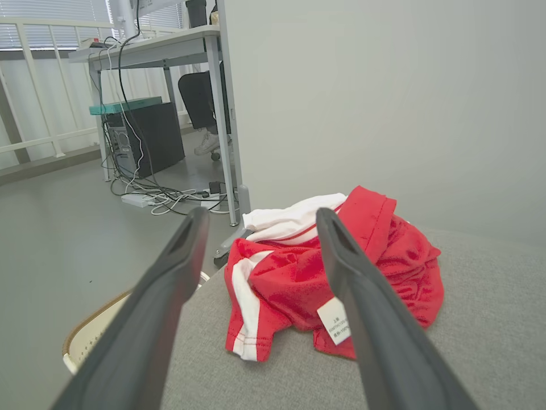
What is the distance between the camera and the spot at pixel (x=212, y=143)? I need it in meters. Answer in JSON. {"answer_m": 2.049}
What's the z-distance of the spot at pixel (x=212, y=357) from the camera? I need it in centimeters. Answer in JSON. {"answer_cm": 26.8}
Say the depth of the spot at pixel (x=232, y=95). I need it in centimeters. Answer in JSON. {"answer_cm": 87.2}
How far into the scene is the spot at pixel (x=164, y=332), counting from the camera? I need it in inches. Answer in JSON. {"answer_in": 2.6}
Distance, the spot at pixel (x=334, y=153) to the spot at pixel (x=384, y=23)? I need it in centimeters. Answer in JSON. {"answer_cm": 32.2}
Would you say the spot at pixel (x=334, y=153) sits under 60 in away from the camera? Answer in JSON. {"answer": true}
